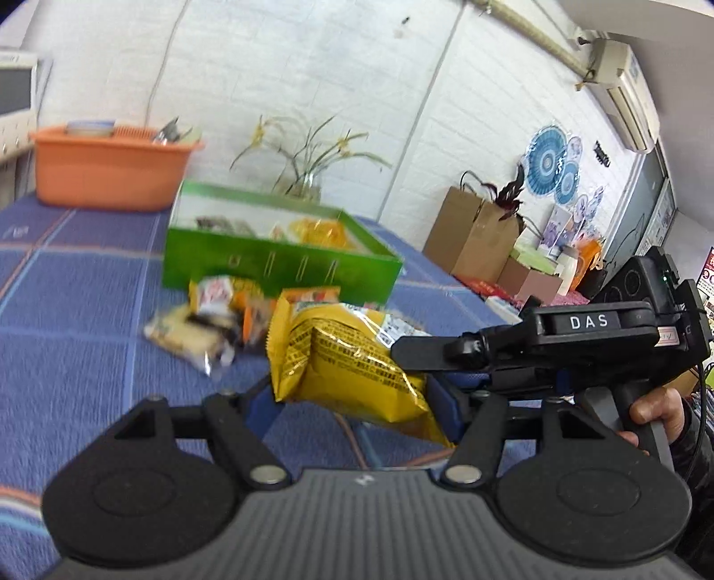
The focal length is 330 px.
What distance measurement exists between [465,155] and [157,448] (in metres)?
1.078

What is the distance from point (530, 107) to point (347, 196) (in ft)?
2.547

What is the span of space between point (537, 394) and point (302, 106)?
0.743 m

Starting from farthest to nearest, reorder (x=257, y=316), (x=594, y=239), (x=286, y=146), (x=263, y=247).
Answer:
(x=594, y=239), (x=286, y=146), (x=263, y=247), (x=257, y=316)

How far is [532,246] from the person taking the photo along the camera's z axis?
4.544 feet

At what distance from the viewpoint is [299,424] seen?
0.718ft

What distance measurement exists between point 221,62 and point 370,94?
1.227 feet

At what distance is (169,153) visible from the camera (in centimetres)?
38.9

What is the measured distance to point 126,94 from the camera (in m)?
0.459

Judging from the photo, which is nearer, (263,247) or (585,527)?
(585,527)

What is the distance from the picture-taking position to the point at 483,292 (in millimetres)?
929

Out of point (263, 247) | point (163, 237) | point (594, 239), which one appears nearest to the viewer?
point (263, 247)

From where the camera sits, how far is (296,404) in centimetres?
23.5

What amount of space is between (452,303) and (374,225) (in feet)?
1.259

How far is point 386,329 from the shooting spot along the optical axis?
0.159m

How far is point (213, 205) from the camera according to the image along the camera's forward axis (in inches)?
17.81

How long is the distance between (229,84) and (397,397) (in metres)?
0.728

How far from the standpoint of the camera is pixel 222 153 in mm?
646

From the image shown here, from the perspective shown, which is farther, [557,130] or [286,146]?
[557,130]

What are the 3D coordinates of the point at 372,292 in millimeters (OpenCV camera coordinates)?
(7, -6, 416)

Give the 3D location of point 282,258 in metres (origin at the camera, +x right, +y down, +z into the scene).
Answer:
(-0.088, -0.040, 0.335)

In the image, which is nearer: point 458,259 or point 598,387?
point 598,387

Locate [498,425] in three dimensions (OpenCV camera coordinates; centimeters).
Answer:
(3.5, 3.5, 8.0)
